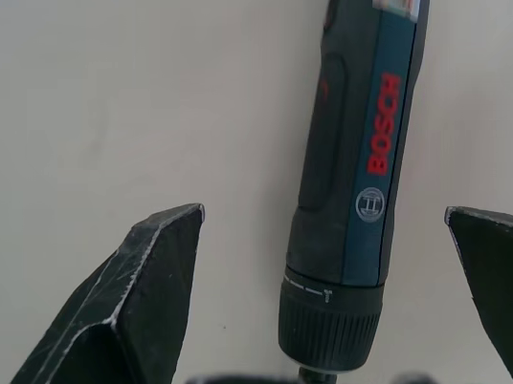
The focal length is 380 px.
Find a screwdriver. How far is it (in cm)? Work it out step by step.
Location: (361, 157)
Opposite edges: (303, 164), (398, 179)
Span in the image = √((398 − 303)² + (179 − 164)²) = 96 px
Physical span ≈ 3.1 cm
Depth = focal length × physical span ÷ span in the image = 380 × 3.1 ÷ 96 = 12.3 cm
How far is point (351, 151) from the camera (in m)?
0.116
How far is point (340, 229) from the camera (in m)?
0.116
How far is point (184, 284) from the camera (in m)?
0.086
